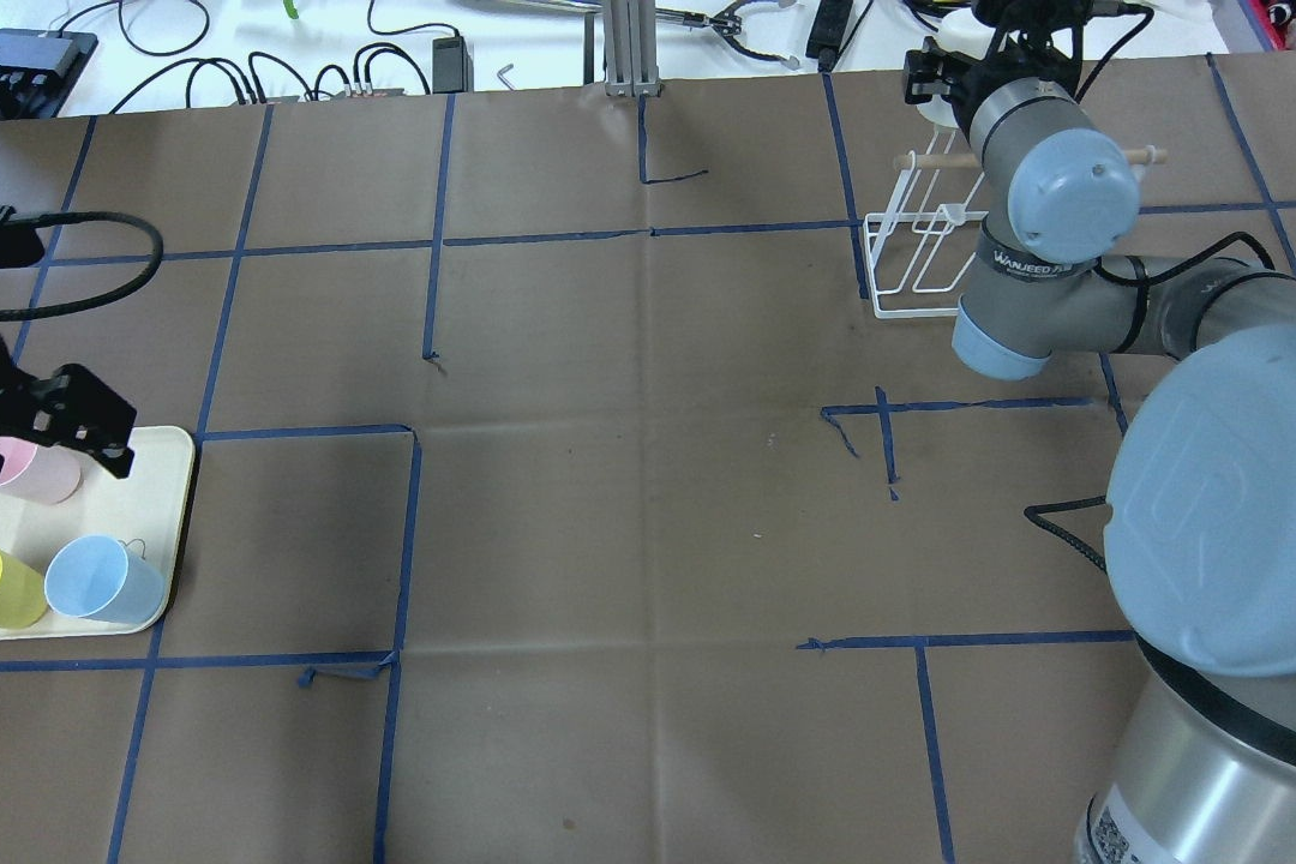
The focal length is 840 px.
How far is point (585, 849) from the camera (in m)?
0.719
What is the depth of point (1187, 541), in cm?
28.5
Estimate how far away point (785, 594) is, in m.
0.801
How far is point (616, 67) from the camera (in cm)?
103.0
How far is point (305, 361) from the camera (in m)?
0.939
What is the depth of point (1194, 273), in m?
0.589
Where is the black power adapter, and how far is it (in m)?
(451, 64), 1.210 m
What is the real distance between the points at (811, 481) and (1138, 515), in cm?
53.4
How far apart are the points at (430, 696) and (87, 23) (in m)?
1.218
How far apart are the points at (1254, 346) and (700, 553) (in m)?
0.586
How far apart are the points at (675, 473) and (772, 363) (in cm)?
16.5
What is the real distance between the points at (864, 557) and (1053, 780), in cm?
24.2
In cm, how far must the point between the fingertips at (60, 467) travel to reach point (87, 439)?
7.4
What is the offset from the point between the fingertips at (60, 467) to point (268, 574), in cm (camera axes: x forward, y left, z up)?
25.6, -3.3, -11.8
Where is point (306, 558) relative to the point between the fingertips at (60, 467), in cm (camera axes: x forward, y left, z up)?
26.0, -7.0, -10.2
